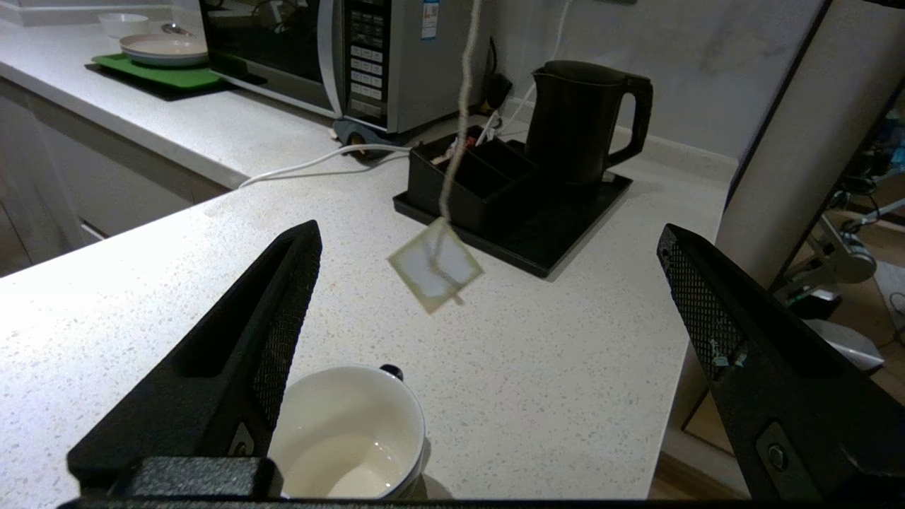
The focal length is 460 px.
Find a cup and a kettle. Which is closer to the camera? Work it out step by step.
Cup: at (347, 442), depth: about 25.4 cm
Kettle: at (582, 87), depth: about 61.3 cm
Compare the depths: 25.4 < 61.3
Answer: cup
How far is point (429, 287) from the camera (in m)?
0.502
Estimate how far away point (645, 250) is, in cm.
62.3
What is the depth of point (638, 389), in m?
0.421
